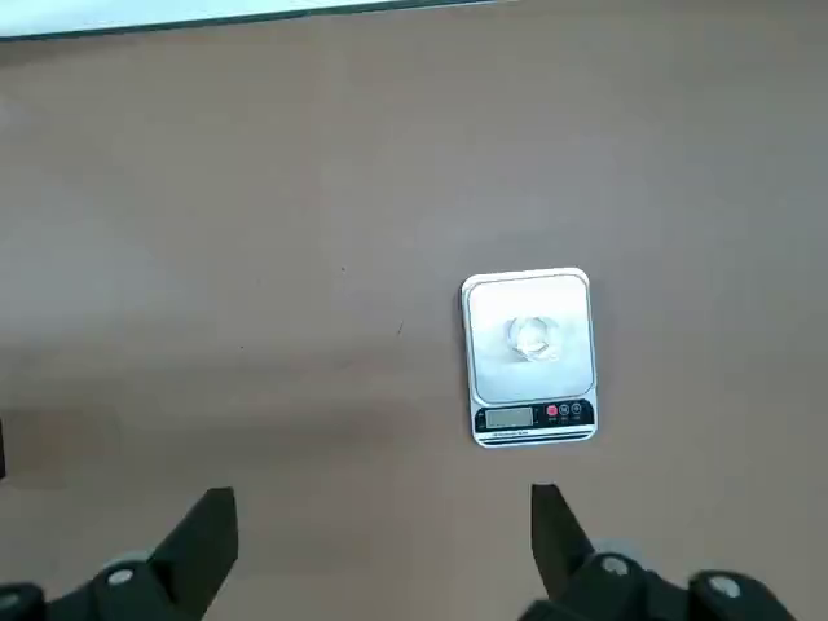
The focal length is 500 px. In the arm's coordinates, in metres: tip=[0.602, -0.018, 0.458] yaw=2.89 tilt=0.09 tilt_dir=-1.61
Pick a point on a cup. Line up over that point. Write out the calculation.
Cup: pixel (531, 335)
Going straight down, the gripper lands at: (417, 348)
Gap right in the image ~ 0.130 m
Gap up in the image ~ 0.017 m
Image right, in the arm's axes = (cos(yaw), sin(yaw)) = (cos(2.89), sin(2.89)) = (-0.969, 0.249)
Image up, in the arm's axes = (-sin(yaw), cos(yaw)) = (-0.249, -0.969)
Move = gap right * image right + gap up * image up = 0.130 * (-0.969, 0.249) + 0.017 * (-0.249, -0.969) = (-0.130, 0.016) m
Target = tip + move = (0.602, -0.018) + (-0.130, 0.016) = (0.472, -0.002) m
Length of the move = sqrt((-0.130)**2 + 0.016**2) = 0.131 m
Lined up before moving (within 0.02 m)? 0.131 >= 0.02, so no
